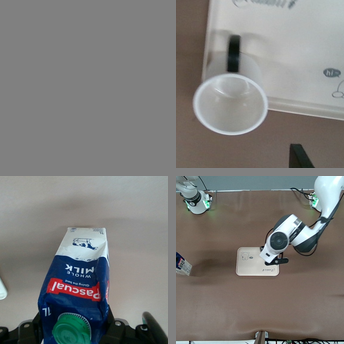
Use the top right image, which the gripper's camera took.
Are the camera and the small white cup located at 229,103 separated by more than 20 cm?
a) No b) Yes

b)

Estimate the distance from the camera to pixel 249,4.
a) 54.6 cm b) 31.4 cm

b)

i need the depth for pixel 249,107
a) 16.0 cm b) 34.9 cm c) 7.3 cm

b)

Looking at this photo, what's the depth of pixel 328,49?
a) 35.9 cm b) 146.5 cm c) 17.8 cm d) 72.5 cm

a)

what depth is pixel 307,124 at
a) 73.5 cm b) 43.3 cm

b)

depth from camera for pixel 299,112
a) 89.2 cm b) 196.0 cm c) 40.6 cm

c)

